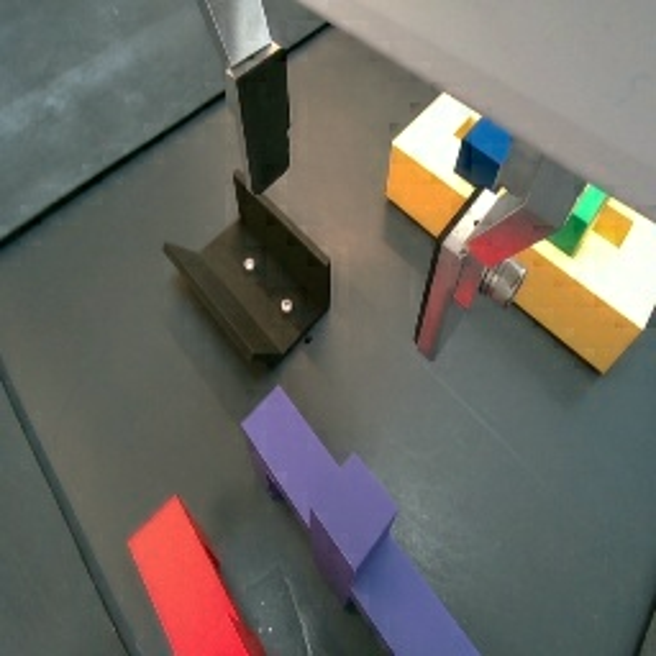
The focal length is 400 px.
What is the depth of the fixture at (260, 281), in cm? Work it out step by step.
Physical span ≈ 11.7 cm
Edge pixels: (217, 236), (306, 329)
Span in pixels = sqrt((306 - 217)^2 + (329 - 236)^2) = 129 px
Depth = focal length * physical span / span in pixels = 400 * 11.7 / 129 = 36.3 cm
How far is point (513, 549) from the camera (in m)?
0.27
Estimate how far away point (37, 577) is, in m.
0.24
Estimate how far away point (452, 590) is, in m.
0.26
